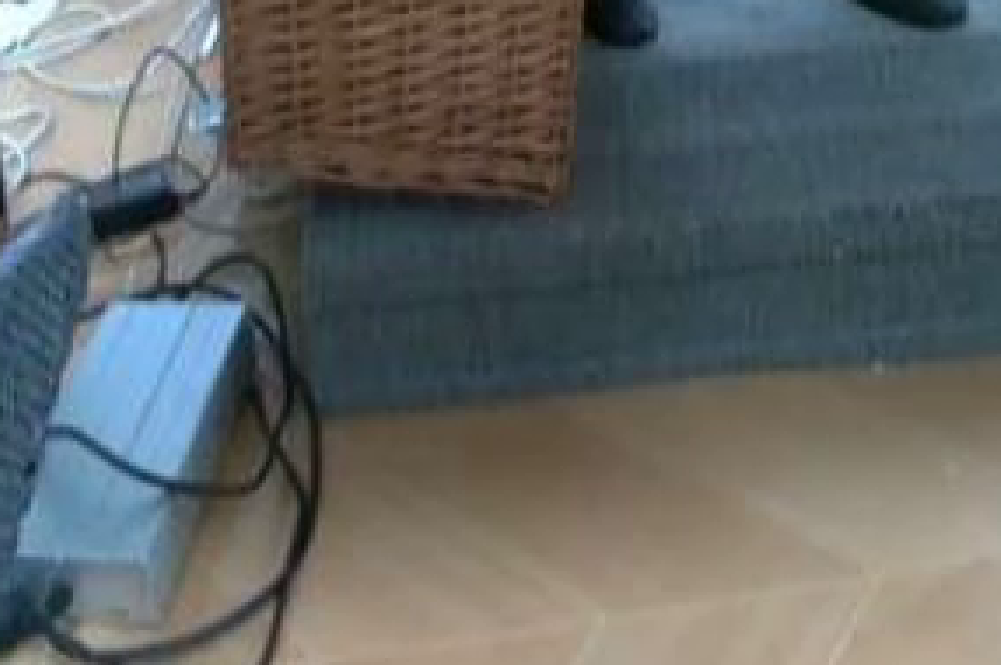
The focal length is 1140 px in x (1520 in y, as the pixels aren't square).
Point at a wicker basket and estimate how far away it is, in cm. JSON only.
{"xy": [400, 50], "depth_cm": 93.2}
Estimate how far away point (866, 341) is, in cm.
98.5
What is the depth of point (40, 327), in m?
0.113
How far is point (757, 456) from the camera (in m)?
0.915
